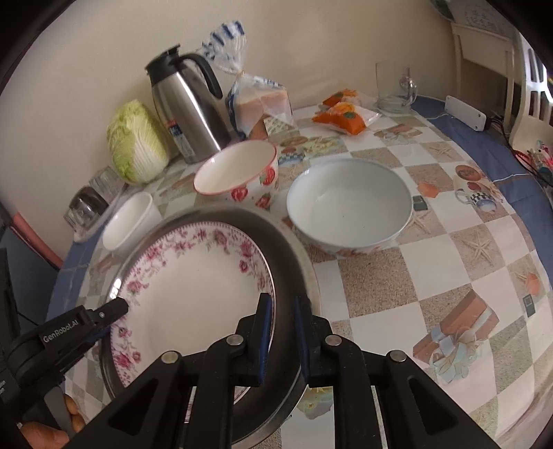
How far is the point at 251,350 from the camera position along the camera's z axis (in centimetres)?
7.5

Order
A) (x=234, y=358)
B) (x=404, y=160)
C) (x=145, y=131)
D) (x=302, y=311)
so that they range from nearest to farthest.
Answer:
(x=234, y=358) → (x=302, y=311) → (x=404, y=160) → (x=145, y=131)

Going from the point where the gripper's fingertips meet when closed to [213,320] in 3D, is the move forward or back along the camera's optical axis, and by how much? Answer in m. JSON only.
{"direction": "forward", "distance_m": 0.034}

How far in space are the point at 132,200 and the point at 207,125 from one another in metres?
0.22

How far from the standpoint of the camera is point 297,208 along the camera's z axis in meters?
0.19

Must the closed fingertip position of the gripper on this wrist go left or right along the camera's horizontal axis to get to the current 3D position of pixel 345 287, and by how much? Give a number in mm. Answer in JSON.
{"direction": "right", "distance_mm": 59}

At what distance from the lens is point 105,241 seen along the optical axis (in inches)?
9.85

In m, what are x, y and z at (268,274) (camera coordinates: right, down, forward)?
(-0.008, 0.021, 0.144)

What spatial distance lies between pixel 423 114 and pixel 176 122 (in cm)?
53.8

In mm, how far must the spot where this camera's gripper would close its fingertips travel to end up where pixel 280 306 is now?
4

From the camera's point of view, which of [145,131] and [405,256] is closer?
[405,256]

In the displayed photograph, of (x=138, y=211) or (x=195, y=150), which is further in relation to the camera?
(x=195, y=150)

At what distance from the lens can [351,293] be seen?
0.18 m

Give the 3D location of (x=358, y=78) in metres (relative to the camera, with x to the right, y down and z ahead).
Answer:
(0.202, -0.425, 0.397)

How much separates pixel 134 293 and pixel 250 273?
0.455 ft

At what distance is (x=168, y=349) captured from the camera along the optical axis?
0.16 metres

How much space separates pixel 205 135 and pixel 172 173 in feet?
0.41

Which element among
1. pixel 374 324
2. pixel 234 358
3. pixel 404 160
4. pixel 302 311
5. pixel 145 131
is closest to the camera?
pixel 234 358

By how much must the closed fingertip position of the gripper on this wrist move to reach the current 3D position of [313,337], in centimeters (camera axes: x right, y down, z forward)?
(1.3, 0.2, -4.9)

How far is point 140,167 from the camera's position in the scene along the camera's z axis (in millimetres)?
392

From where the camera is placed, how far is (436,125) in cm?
29.6

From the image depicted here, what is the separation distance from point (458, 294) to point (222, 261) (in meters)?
0.23

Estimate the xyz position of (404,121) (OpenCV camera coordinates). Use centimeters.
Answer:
(25.4, -24.9, 32.5)

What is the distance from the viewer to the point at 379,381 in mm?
62

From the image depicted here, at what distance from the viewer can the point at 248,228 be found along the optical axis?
0.18 m

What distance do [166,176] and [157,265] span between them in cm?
32.9

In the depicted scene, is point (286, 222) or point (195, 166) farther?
point (195, 166)
